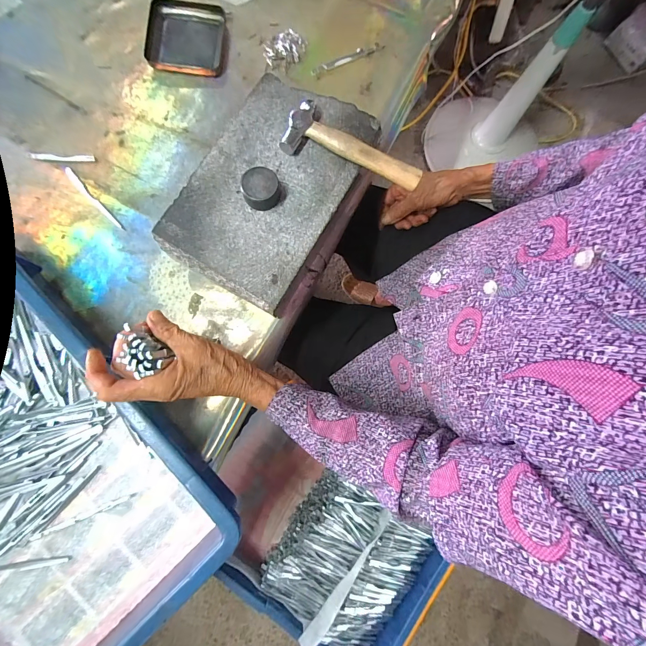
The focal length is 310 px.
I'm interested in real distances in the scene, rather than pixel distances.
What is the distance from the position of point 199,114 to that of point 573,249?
45.8cm

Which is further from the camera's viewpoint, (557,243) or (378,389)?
(378,389)

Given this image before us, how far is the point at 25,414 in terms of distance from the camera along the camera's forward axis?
328mm

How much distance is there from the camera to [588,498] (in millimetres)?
152

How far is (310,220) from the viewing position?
0.330m

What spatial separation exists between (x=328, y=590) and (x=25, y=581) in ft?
1.410

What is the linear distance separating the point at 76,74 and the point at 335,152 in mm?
395

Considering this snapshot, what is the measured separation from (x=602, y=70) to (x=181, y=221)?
5.233 ft

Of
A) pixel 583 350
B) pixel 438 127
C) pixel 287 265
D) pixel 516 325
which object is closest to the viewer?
pixel 583 350

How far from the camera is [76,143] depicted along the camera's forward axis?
40.8 centimetres

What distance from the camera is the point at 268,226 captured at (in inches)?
12.91

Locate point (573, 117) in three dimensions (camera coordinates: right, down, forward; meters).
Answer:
(0.888, -0.729, 1.094)

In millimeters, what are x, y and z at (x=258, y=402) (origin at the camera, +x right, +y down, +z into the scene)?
(-60, 74, 291)

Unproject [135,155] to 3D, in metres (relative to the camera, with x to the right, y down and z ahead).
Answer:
(-0.244, -0.218, 0.403)

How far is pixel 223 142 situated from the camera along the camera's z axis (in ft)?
1.123

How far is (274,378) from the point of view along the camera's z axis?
306 mm

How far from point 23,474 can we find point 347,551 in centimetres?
47.7

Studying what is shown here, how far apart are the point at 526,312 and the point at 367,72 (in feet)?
1.345

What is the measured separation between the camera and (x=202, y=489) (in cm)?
26.7

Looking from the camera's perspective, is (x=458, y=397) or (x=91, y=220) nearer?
(x=458, y=397)

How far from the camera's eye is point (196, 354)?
0.892ft

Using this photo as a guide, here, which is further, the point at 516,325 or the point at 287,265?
the point at 287,265

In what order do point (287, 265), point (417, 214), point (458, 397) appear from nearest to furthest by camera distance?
1. point (458, 397)
2. point (287, 265)
3. point (417, 214)
